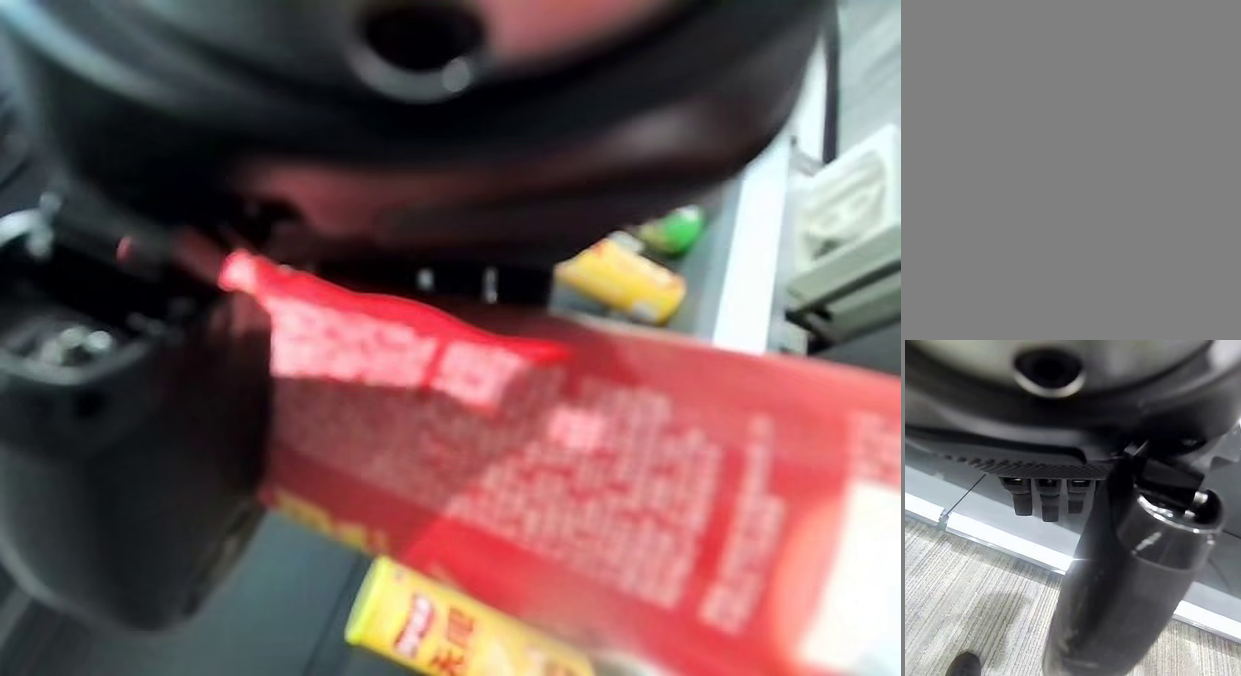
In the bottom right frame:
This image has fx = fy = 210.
Prompt: I want to know how far the point at column 1121, row 425 is from the camera.
Response: approx. 53 mm

Prompt: How much extra distance from the camera does the point at column 998, row 650 have compared with the point at column 1115, row 587?
Response: approx. 432 mm

Prompt: The point at column 1194, row 637 — depth?
Response: approx. 591 mm

